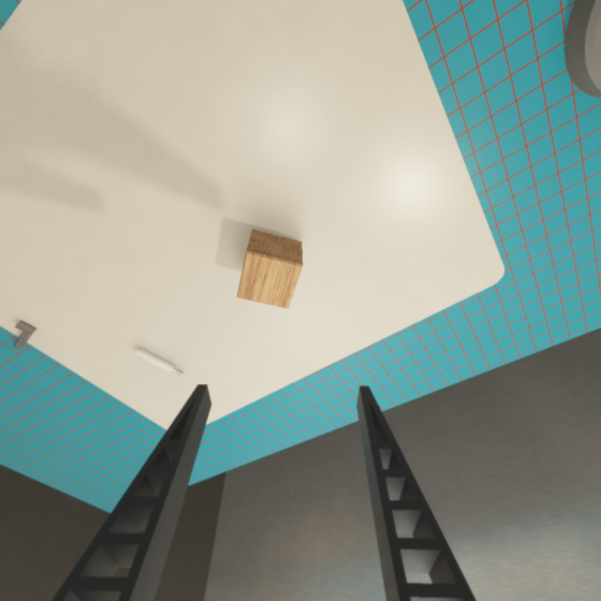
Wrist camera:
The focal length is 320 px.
front-most of the block at x=270, y=269, point x=424, y=313	The block at x=270, y=269.
front-most of point x=58, y=221, point x=430, y=362	Point x=58, y=221.
front-most of point x=101, y=407, the hex key at x=25, y=334	The hex key at x=25, y=334.
front-most of the plug at x=157, y=361, point x=352, y=131	Point x=352, y=131.
front-most of point x=511, y=334, point x=213, y=102	Point x=213, y=102.
Distance (the hex key at x=25, y=334, point x=58, y=221)	134 mm.
